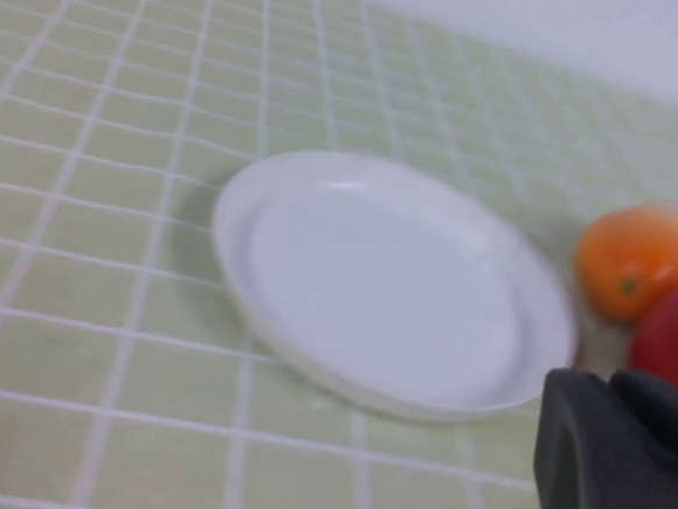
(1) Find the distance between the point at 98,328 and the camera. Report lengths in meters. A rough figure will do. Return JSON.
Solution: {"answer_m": 0.28}
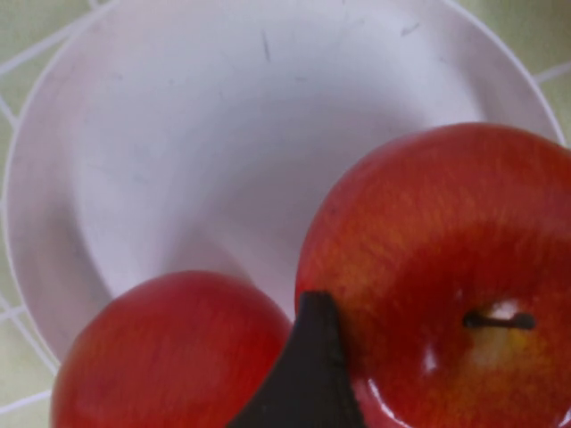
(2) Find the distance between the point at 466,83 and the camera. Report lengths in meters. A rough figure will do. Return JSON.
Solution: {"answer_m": 0.17}
